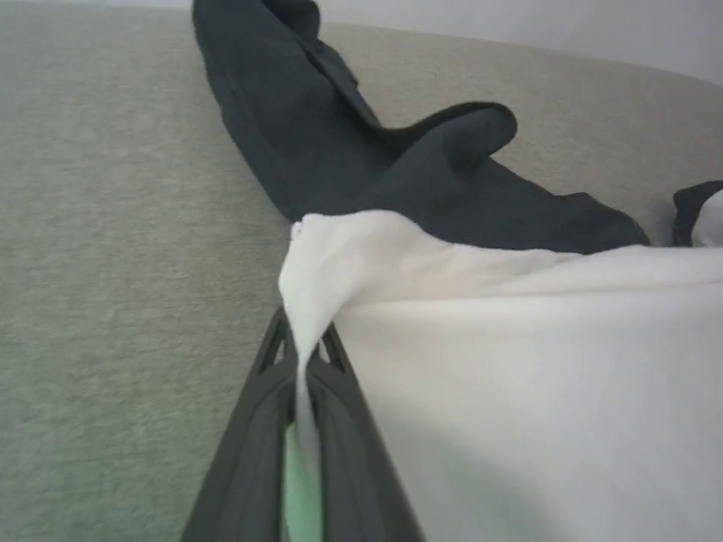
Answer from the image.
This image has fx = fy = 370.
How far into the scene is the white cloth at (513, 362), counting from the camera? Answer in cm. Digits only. 15.9
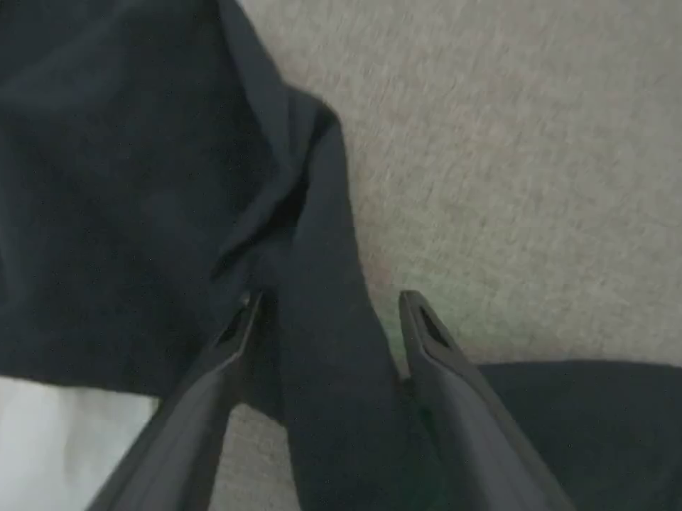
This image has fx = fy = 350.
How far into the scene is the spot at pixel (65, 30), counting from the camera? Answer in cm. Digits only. 10.6
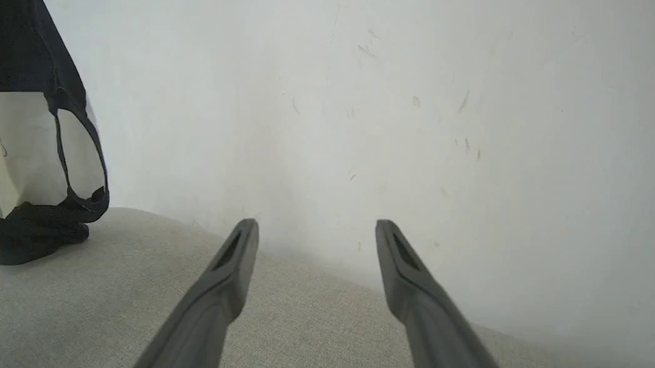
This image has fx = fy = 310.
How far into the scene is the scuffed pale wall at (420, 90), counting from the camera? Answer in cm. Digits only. 42.7
